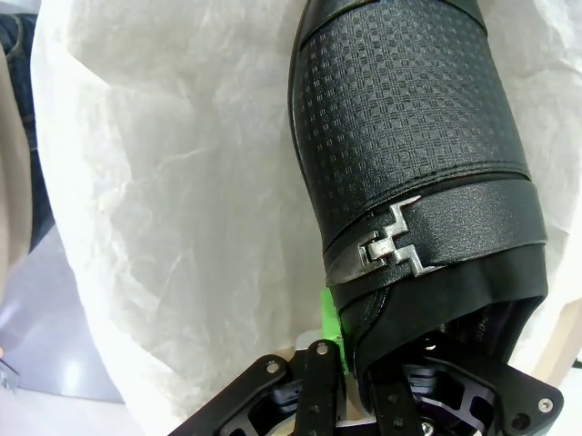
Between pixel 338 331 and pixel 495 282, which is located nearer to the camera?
pixel 495 282

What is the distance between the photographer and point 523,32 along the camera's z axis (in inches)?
4.56

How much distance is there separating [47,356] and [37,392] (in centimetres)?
49.8

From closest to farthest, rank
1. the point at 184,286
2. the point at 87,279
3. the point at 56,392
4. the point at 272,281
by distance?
the point at 87,279 → the point at 184,286 → the point at 272,281 → the point at 56,392

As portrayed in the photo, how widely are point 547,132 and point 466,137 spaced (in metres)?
0.080

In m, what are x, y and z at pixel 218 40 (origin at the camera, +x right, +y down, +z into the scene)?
(-0.036, -0.089, 0.141)

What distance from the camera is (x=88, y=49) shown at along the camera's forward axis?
7.7 centimetres

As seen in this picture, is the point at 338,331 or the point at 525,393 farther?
the point at 338,331

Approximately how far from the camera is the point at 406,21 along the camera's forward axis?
97 mm

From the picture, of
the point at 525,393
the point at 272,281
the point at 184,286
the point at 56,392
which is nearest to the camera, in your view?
the point at 525,393

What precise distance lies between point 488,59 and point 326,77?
0.067 metres

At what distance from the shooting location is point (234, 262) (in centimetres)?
18.3

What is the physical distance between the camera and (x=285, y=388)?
3.88 inches

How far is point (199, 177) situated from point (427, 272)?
98 mm

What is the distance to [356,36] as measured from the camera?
4.07 inches

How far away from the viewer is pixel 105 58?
82mm

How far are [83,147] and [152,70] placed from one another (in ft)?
0.125

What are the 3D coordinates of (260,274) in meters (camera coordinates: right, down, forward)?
(-0.021, 0.034, 0.218)

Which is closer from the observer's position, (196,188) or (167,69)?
(167,69)

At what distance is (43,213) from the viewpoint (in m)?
0.308

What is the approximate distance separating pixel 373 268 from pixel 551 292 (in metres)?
0.133

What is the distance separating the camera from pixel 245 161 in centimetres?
18.5

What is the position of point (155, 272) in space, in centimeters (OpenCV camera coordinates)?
(-5.1, 1.8, 11.4)
